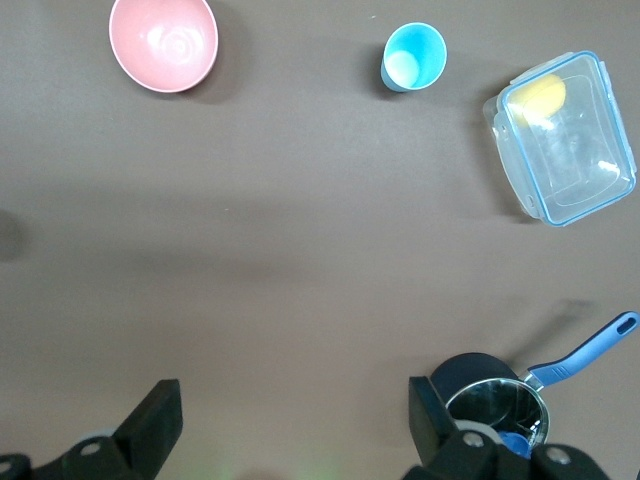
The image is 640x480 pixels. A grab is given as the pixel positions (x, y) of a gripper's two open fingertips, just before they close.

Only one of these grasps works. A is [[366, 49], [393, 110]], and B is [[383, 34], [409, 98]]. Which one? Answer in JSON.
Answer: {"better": "B", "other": "slips"}

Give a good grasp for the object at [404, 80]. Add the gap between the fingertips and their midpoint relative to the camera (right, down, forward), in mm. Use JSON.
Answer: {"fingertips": [[384, 40], [426, 90]], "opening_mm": 90, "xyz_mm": [115, -244, 534]}

